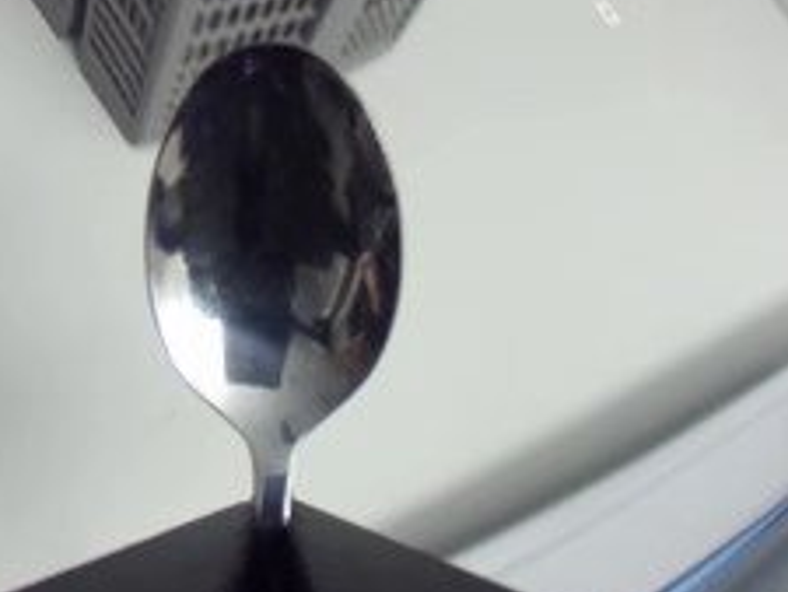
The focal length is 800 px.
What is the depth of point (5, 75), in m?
0.30
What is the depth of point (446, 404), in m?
0.30
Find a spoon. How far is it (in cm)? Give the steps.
Location: (267, 194)
Opposite edges: (152, 287), (397, 287)
Apparent size = 397 − 152 = 245 px
True size ≈ 3.4 cm
Depth = focal length × true size / apparent size = 800 × 3.4 / 245 = 11.1 cm
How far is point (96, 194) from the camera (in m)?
0.29
